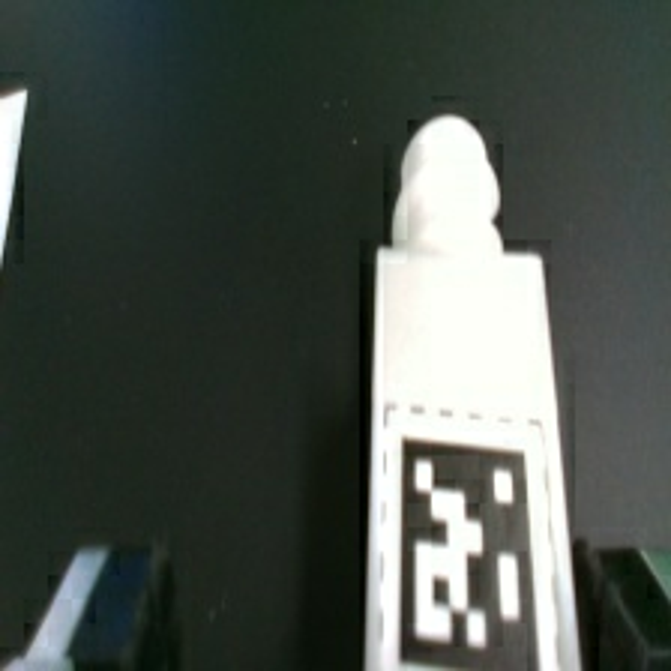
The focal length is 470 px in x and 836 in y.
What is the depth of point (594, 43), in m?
0.148
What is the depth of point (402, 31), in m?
0.156
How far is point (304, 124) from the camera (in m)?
0.144
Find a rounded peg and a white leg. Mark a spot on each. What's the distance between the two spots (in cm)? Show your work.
Rounded peg: pixel (450, 187), depth: about 9.8 cm
White leg: pixel (465, 420), depth: about 7.8 cm
Offset in the image plane: about 2.5 cm
Depth offset = 9.8 - 7.8 = 2.0 cm
Total distance = sqrt(offset in the image plane^2 + depth offset^2) = sqrt(2.5^2 + 2.0^2) = 3.2 cm
